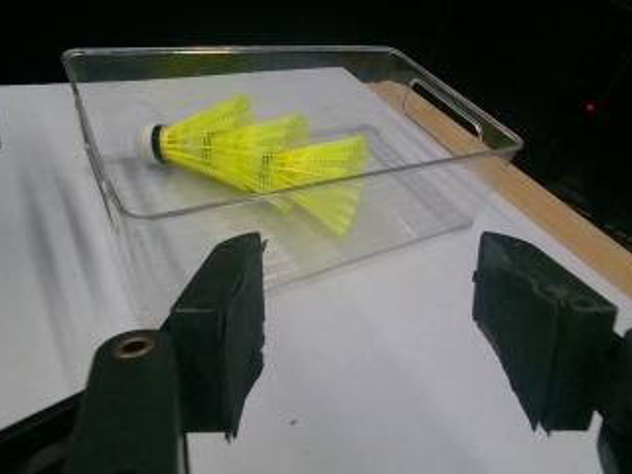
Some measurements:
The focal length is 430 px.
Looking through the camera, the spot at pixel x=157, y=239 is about 0.180 metres away.
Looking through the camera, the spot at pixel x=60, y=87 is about 0.363 metres away.
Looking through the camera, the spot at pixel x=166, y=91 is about 0.301 metres away.
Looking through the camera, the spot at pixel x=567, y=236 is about 0.383 metres away.
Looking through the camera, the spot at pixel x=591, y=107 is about 1.673 metres away.
